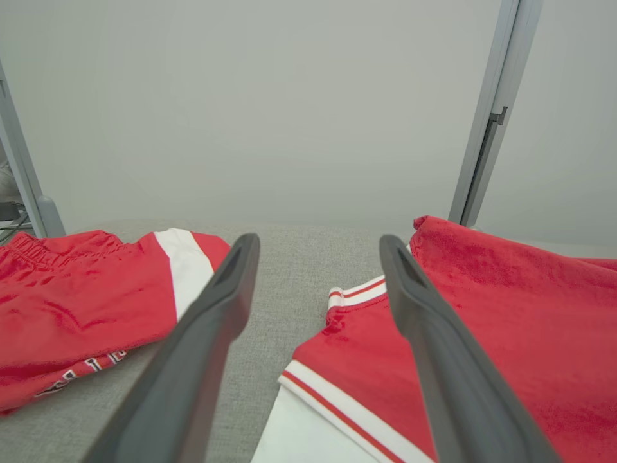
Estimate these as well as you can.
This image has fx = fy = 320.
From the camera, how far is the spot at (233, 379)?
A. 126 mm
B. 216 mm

B. 216 mm

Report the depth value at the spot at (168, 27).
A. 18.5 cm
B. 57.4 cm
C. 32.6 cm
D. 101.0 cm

B. 57.4 cm

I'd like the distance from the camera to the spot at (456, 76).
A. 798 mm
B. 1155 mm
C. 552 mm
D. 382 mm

C. 552 mm

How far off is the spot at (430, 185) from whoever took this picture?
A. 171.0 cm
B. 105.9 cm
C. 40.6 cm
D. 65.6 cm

D. 65.6 cm

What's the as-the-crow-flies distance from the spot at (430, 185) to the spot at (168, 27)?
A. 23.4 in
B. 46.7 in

A. 23.4 in

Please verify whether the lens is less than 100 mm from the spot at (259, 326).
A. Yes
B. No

B. No

